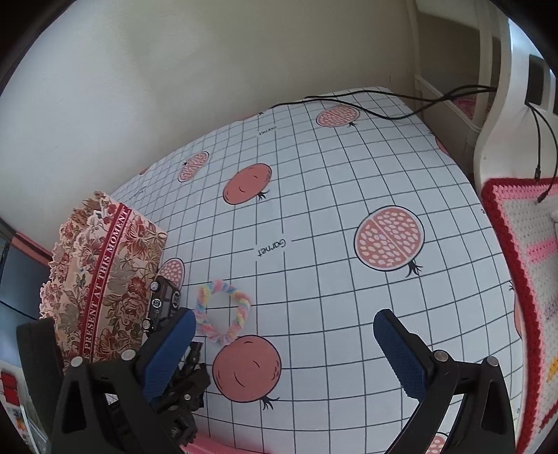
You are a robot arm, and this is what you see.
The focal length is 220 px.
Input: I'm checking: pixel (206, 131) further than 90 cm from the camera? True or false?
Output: false
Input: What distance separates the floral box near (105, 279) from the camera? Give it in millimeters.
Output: 179 mm
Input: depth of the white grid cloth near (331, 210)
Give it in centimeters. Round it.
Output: 21 cm
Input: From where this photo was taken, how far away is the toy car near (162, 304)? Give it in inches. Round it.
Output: 8 in
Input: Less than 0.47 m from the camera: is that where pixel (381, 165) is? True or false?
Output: true
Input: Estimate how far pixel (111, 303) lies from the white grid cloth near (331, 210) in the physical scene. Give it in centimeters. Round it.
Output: 27 cm
